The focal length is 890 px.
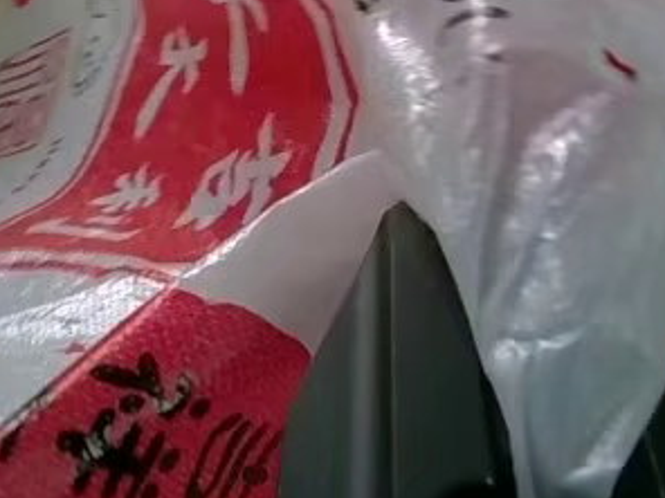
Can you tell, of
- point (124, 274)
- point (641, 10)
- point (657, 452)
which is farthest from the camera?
point (124, 274)

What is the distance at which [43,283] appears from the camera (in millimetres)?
150

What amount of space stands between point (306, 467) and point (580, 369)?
0.021 metres

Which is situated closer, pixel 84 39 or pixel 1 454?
pixel 1 454

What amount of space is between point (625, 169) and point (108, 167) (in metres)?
0.120

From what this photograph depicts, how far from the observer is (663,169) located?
0.073 meters

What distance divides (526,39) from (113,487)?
6.4cm

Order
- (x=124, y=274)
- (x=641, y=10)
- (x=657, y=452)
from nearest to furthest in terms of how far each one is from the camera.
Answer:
(x=657, y=452) → (x=641, y=10) → (x=124, y=274)

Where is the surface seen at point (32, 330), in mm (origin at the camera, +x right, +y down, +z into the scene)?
(-43, 12, 131)

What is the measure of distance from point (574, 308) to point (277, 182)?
86mm

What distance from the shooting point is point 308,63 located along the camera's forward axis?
14.2 centimetres

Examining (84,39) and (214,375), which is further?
(84,39)

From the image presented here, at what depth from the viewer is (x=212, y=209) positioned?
0.506 ft

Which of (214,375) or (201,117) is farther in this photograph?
(201,117)

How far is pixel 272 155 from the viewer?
0.148m

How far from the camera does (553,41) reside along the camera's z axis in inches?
3.22

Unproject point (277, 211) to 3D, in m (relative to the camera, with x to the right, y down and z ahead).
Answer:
(-0.006, -0.004, 0.103)

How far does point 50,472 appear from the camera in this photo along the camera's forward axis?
9.7 cm

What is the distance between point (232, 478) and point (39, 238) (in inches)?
2.97

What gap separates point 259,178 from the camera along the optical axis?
5.89 inches

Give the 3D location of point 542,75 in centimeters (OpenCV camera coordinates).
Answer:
(1.9, -1.6, 7.8)

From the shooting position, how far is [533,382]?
0.213ft
